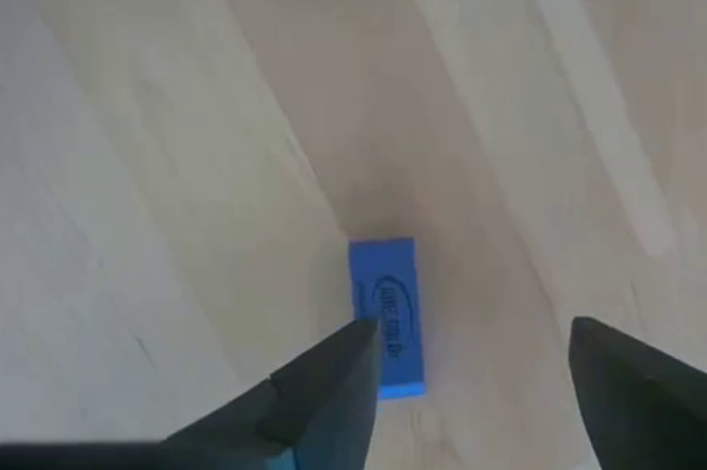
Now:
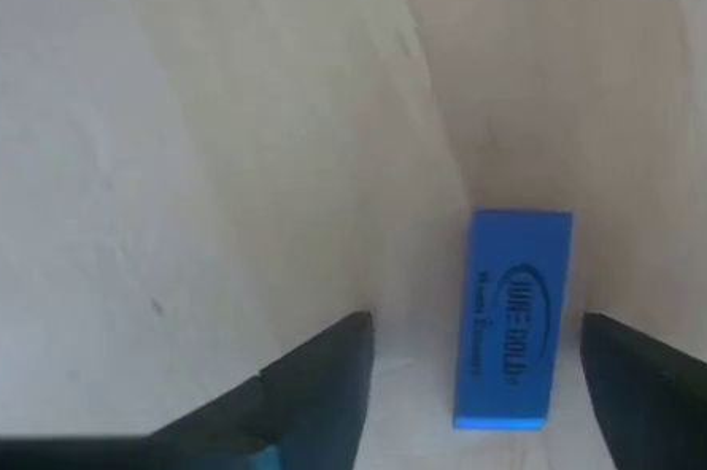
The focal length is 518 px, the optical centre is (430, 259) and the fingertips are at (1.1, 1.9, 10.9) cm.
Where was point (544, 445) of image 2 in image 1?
[432, 405]
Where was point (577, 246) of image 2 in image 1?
[420, 259]
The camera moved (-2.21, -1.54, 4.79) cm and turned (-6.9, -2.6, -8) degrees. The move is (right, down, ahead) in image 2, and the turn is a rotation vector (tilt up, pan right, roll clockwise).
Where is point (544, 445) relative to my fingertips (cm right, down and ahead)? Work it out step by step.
Same point in image 1: (432, 405)
Lens distortion: small
Without the rotation = (432, 405) rotated by (6.9, 2.6, 8) degrees = (440, 340)
Shift in y = 340 - 445 = -105 px
Pixels from centre = 340 - 259 = 81 px
Depth = (focal length * move down - pixels from centre * move ahead) / shift = (518 * (-1.54) - 81 * 4.79) / (-105) = (-797.72 - 387.99) / (-105) = -1185.71 / (-105) = 11.3 cm
Right of the camera = (x - centre x) * depth / focal length = (544 - 430) * 11.3 / 518 = 2.5 cm
Down from the camera = (y - centre y) * depth / focal length = (445 - 259) * 11.3 / 518 = 4.1 cm
From the fingertips = (right, down, depth) - fingertips = (2.5, 4.1, 11.3) - (1.1, 1.9, 10.9) = (1.4, 2.2, 0.4) cm
Would closing now pinch that exact spot? no
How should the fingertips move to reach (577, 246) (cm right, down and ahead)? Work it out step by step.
Same point in image 1: (420, 259)
Lens distortion: small
Without the rotation = (420, 259) rotated by (6.9, 2.6, 8) degrees = (448, 197)
Shift in x = 448 - 577 = -129 px
Pixels from centre = 448 - 430 = 18 px
Depth = (focal length * move right - pixels from centre * move ahead) / shift = (518 * (-2.21) - 18 * 4.79) / (-129) = (-1144.78 - 86.22) / (-129) = -1231 / (-129) = 9.5 cm
Right of the camera = (x - centre x) * depth / focal length = (577 - 430) * 9.5 / 518 = 2.7 cm
Down from the camera = (y - centre y) * depth / focal length = (246 - 259) * 9.5 / 518 = -0.2 cm
From the fingertips = (right, down, depth) - fingertips = (2.7, -0.2, 9.5) - (1.1, 1.9, 10.9) = (1.6, -2.1, -1.4) cm
Would closing now pinch that exact spot? no
